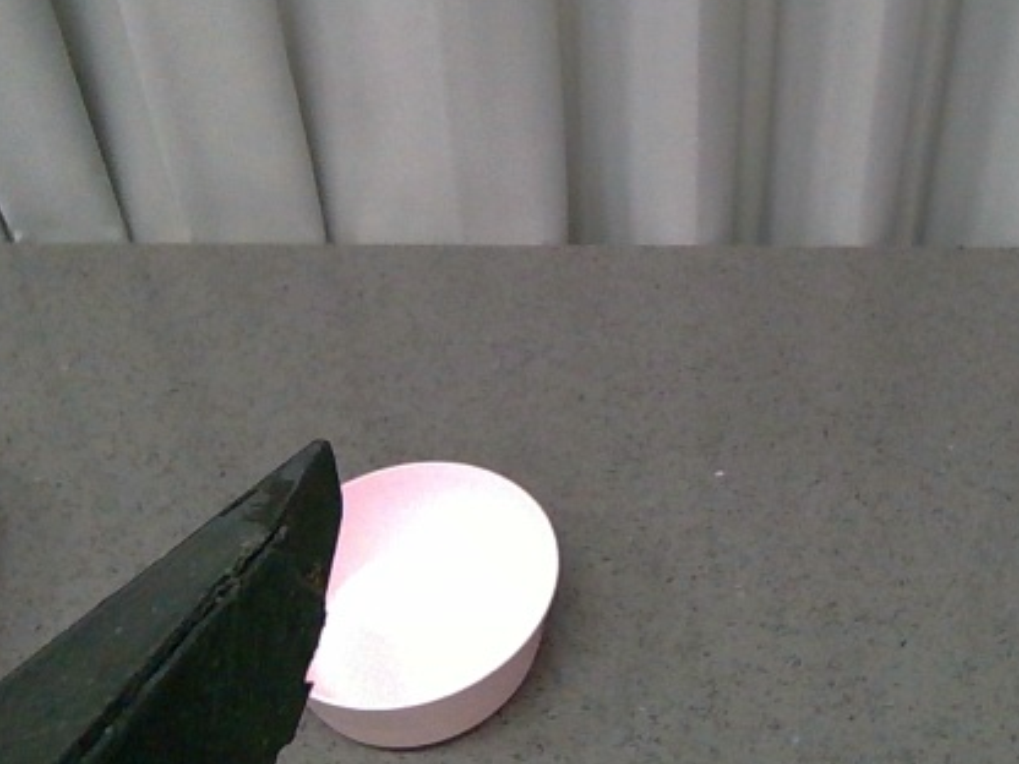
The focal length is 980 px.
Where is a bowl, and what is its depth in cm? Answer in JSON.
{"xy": [447, 552], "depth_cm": 44.6}
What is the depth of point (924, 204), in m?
0.745
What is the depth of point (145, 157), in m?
0.673
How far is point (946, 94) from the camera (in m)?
0.698
